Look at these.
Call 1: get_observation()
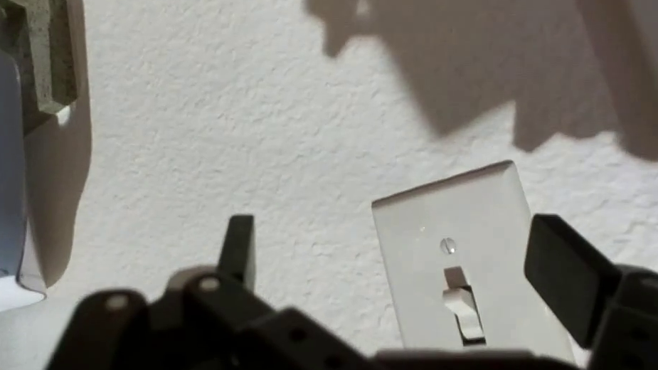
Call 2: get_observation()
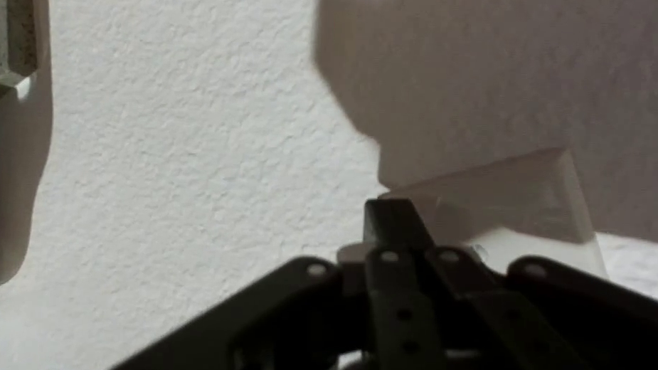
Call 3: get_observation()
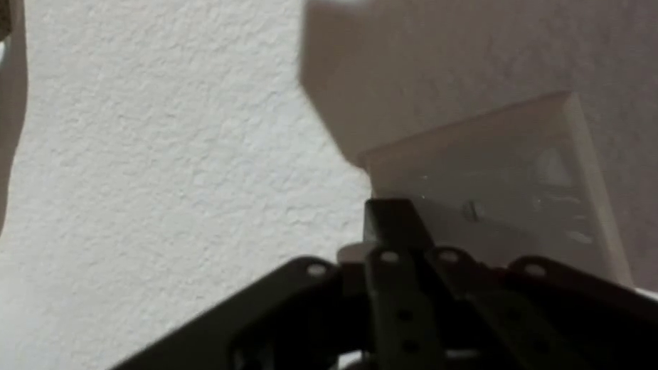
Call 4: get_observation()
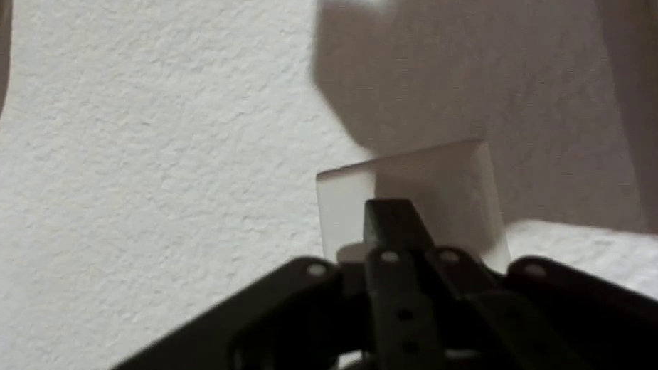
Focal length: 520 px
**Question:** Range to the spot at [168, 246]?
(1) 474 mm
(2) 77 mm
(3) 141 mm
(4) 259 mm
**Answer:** (4) 259 mm

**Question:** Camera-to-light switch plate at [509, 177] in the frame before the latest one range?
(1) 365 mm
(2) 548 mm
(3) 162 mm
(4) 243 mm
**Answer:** (3) 162 mm

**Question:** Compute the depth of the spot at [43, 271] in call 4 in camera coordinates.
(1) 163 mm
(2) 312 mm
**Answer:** (2) 312 mm

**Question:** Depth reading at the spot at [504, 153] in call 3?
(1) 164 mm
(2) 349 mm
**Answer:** (1) 164 mm

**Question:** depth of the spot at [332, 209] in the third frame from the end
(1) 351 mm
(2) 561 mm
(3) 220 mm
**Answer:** (3) 220 mm

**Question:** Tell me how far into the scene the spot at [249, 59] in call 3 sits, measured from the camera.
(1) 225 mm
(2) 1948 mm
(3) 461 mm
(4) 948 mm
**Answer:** (1) 225 mm

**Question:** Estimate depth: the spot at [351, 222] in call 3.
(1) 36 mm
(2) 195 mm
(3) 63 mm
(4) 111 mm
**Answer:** (2) 195 mm

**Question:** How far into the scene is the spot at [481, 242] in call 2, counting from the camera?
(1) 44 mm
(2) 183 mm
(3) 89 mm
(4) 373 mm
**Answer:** (2) 183 mm

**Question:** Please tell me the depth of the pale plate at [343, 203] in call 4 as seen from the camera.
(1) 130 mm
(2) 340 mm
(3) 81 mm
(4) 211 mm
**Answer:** (4) 211 mm

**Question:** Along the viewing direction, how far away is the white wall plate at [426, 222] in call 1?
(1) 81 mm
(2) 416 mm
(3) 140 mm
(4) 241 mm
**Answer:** (4) 241 mm

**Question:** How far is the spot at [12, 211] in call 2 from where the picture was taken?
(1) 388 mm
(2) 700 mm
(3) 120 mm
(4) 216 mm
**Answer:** (1) 388 mm

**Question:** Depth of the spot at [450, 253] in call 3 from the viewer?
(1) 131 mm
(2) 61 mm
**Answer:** (1) 131 mm

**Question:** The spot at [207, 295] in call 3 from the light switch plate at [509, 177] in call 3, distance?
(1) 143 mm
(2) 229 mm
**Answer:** (1) 143 mm

